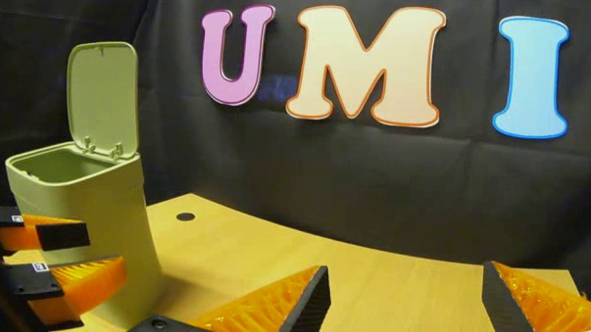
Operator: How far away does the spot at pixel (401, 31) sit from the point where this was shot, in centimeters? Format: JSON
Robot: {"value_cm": 61.4}
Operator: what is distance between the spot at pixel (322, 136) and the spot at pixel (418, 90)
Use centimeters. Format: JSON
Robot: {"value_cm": 25.4}
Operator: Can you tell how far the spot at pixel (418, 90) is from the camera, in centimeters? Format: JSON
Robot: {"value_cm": 62.0}
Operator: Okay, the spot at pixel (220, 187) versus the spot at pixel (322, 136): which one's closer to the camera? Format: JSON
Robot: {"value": "spot at pixel (322, 136)"}
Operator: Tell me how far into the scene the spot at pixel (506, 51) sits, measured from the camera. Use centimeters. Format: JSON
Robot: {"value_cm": 51.5}
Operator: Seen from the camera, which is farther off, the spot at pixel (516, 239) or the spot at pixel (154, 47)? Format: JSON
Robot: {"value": "spot at pixel (154, 47)"}
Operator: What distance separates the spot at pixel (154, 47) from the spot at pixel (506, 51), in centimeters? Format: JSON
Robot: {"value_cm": 109.6}
